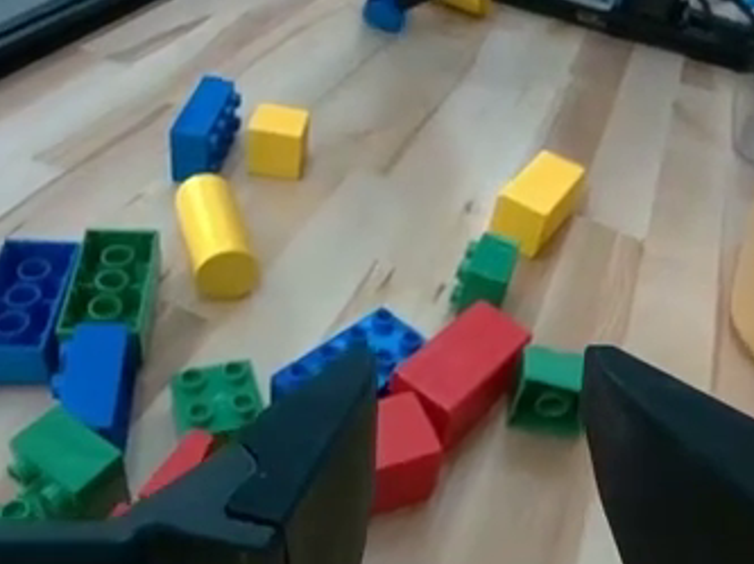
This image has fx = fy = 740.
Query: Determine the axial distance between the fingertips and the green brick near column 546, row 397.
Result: Around 17.0 centimeters forward.
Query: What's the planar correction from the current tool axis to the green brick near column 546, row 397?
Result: Move the gripper 4.6 centimeters right and 10.2 centimeters down.
